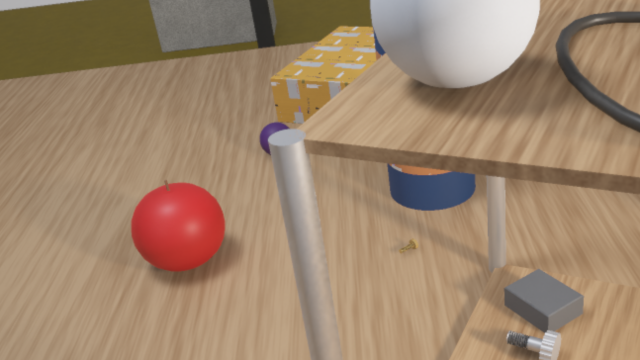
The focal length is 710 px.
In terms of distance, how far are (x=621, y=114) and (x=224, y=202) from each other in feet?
1.85

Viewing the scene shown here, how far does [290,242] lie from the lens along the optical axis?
0.29 m

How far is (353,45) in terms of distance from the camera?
0.97 m

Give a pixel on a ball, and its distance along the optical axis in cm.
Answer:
(454, 9), 24.9 cm

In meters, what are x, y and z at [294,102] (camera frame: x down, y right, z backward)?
(-0.098, -0.032, -0.902)

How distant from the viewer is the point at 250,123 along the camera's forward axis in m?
0.94

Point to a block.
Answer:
[543,301]

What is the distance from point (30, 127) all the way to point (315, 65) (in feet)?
1.39

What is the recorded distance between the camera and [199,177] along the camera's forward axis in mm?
820

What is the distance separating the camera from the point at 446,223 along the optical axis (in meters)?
0.67

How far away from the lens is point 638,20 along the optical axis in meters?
0.33

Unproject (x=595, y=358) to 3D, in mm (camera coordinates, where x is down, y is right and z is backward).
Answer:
(124, 192, -479)

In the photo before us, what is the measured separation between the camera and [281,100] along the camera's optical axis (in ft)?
2.98

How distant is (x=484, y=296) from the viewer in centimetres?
55.5
